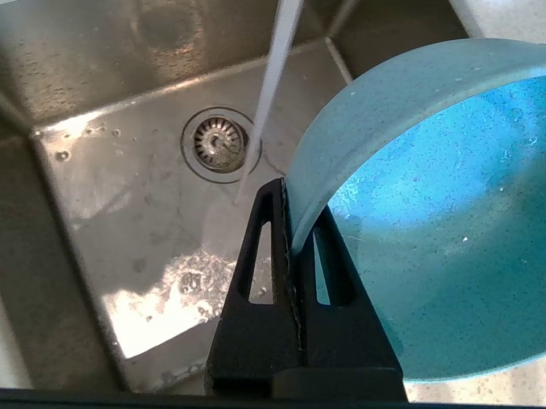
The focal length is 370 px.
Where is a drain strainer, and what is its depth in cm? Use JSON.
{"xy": [218, 126], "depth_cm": 52.9}
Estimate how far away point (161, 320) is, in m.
0.470
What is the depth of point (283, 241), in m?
0.101
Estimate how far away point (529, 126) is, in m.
0.133
